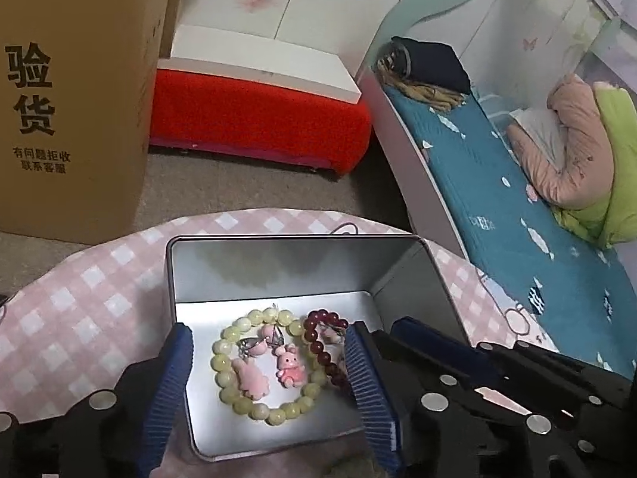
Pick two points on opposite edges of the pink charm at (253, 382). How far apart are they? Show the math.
True size ~ 2.2 cm
Edge pixels: (245, 360), (259, 399)
Size in pixels = sqrt((259 - 245)**2 + (399 - 360)**2) = 41 px
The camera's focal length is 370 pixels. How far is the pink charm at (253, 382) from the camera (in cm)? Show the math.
Depth = focal length * true size / size in pixels = 370 * 2.2 / 41 = 19.9 cm
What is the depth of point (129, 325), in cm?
19.3
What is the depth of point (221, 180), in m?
1.279
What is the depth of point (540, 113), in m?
1.162
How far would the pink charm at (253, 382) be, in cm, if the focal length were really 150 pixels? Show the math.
Depth = focal length * true size / size in pixels = 150 * 2.2 / 41 = 8.0 cm
